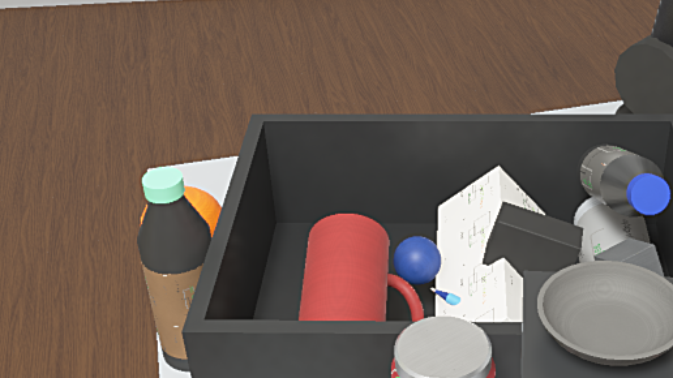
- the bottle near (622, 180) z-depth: 30.9 inches.
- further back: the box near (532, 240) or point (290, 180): Point (290, 180).
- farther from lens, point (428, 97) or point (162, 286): Point (428, 97).
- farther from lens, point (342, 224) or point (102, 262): Point (102, 262).
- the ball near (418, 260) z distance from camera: 33.1 inches.
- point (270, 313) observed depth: 36.1 inches.
